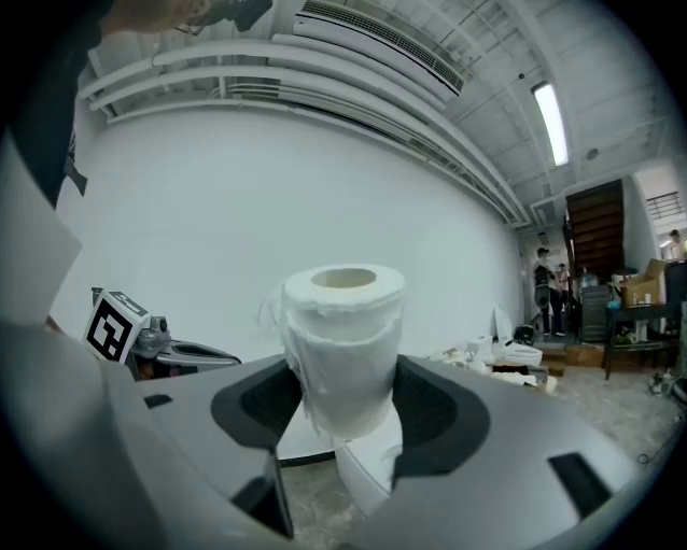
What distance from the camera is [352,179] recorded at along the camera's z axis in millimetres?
1115

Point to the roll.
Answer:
(341, 346)

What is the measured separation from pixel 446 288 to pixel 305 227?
131.6cm

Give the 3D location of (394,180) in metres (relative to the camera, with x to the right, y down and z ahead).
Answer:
(0.450, -0.843, 1.285)

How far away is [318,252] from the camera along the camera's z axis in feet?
3.107

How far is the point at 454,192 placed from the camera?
170.3 cm

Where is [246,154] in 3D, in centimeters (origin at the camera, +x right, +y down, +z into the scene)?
(-64.2, -78.9, 83.3)

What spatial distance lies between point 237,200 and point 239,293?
20.72 inches

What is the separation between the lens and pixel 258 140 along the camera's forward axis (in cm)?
87.3

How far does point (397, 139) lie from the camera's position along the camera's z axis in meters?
1.283

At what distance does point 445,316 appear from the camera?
1297mm

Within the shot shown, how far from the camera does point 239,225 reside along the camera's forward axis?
2.591 ft

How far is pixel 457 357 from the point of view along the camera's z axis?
1001 millimetres

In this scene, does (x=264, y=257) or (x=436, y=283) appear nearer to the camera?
(x=264, y=257)

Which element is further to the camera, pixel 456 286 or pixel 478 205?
pixel 478 205

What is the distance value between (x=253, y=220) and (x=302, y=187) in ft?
1.216

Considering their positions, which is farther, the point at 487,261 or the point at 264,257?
the point at 487,261

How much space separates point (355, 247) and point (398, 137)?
1.279 metres
